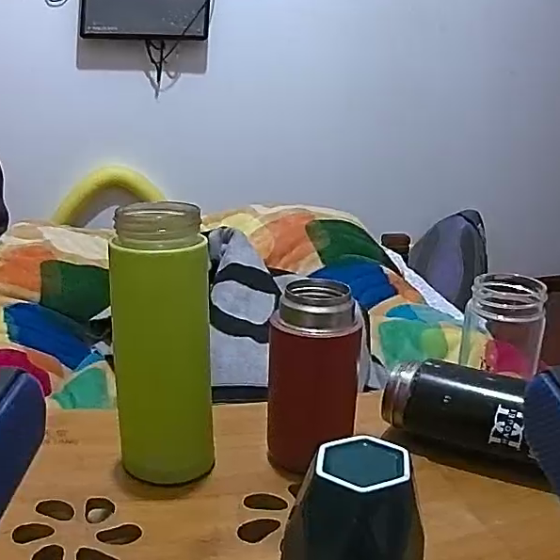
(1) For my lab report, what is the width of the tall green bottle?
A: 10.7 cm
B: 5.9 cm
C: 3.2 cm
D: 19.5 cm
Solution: B: 5.9 cm
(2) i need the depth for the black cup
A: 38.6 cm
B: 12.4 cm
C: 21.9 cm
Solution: C: 21.9 cm
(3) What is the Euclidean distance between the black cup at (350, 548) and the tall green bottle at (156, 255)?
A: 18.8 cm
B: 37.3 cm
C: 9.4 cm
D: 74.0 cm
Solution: A: 18.8 cm
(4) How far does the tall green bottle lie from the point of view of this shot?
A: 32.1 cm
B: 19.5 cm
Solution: A: 32.1 cm
